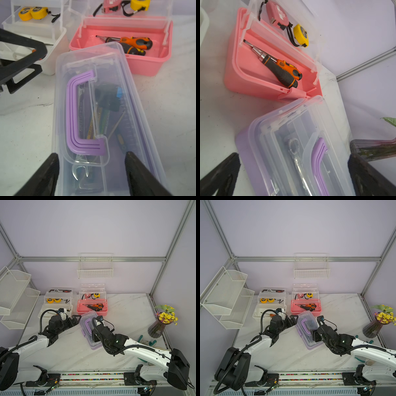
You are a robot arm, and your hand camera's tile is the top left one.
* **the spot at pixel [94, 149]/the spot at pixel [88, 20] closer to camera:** The spot at pixel [94, 149].
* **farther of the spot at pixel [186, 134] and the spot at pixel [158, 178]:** The spot at pixel [186, 134].
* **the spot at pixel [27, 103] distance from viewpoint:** 13.6 inches.
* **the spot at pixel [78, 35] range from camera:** 13.7 inches.
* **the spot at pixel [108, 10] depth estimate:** 13.7 inches.
